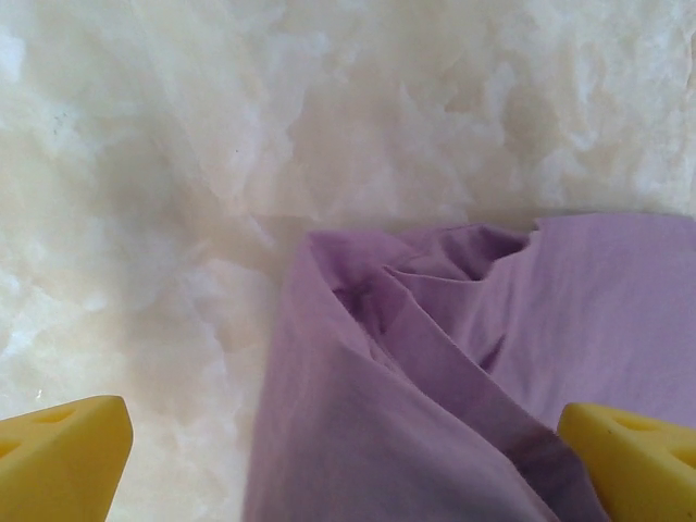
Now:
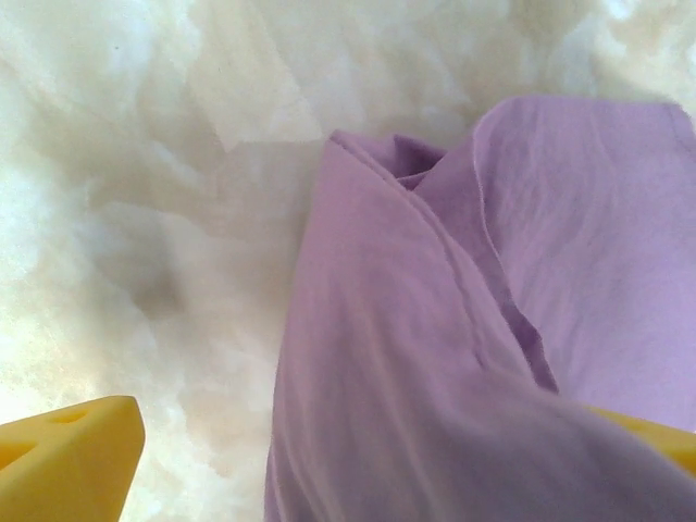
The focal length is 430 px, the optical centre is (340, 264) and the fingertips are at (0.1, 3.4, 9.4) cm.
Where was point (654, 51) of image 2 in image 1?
[607, 174]
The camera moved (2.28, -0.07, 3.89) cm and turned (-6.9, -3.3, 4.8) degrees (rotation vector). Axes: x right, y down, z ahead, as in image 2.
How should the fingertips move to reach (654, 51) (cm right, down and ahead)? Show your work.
In image 1: (607, 174)
Lens distortion: small
Corrected for the turn = (607, 174) rotated by (6.9, 3.3, -4.8) degrees = (642, 88)
Disparity in y = 88 − 51 = 37 px
Pixels from centre = 88 − 264 = -176 px
Depth = (focal length × move down − pixels from centre × move ahead) / disparity = (430 × (-0.07) − (-176) × 3.89) / 37 = (-30.1 − (-684.64)) / 37 = 654.54 / 37 = 17.7 cm
Right of the camera ≈ 13.1 cm
Down from the camera ≈ -8.9 cm
Offset = (right, down, depth) − fingertips = (13.1, -8.9, 17.7) − (0.1, 3.4, 9.4) = (13.0, -12.3, 8.3) cm
Between the fingers? no
